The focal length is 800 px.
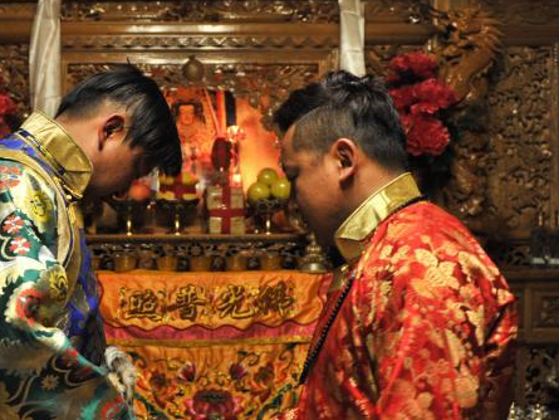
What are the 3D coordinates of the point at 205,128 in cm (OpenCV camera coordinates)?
(-44, -48, 476)

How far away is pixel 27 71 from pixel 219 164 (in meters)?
1.21

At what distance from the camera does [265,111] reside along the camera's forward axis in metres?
4.59

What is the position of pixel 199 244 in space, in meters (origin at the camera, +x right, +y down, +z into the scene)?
(-0.45, 0.19, 4.44)

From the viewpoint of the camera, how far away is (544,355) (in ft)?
14.7

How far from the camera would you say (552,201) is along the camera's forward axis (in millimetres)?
4944

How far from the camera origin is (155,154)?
5.56 ft

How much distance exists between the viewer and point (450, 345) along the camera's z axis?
3.89 feet

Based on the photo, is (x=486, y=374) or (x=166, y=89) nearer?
(x=486, y=374)

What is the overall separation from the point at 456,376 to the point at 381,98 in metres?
0.51

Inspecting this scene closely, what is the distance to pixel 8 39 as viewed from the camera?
14.4 feet

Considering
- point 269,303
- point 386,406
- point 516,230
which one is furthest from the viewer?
point 516,230

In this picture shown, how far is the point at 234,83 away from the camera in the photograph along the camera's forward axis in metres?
4.56

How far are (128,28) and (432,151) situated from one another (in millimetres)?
1785

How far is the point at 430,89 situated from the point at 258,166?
3.57 feet

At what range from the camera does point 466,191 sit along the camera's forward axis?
4545 millimetres

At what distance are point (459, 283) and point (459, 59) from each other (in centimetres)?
352

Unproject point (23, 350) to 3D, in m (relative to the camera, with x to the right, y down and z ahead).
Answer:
(-0.43, 0.24, 1.30)

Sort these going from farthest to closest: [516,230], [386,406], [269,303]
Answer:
[516,230] → [269,303] → [386,406]

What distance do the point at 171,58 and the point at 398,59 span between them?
1.23 m

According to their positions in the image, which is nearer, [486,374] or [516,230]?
[486,374]

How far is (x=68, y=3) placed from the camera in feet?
14.7
